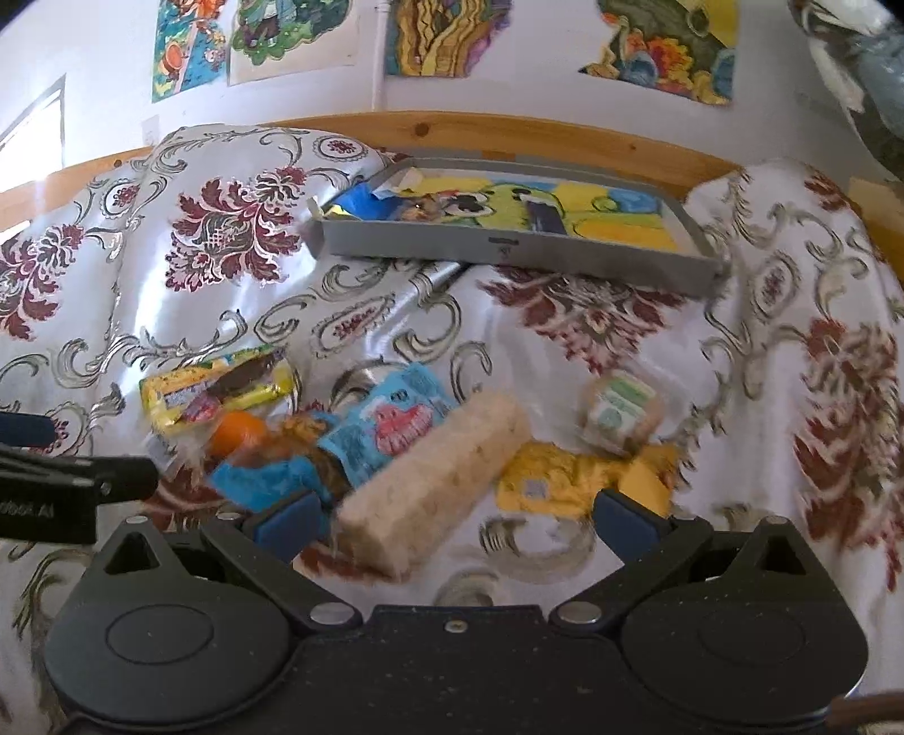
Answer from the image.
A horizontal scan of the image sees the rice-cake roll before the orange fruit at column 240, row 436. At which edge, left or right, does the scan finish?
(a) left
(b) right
a
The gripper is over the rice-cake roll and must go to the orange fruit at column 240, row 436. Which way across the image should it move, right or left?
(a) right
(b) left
b
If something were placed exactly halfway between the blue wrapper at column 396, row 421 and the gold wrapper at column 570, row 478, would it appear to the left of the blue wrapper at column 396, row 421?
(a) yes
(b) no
b
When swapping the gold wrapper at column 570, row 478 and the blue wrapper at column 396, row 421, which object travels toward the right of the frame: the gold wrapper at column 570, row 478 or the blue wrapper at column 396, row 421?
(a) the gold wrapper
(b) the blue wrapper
b
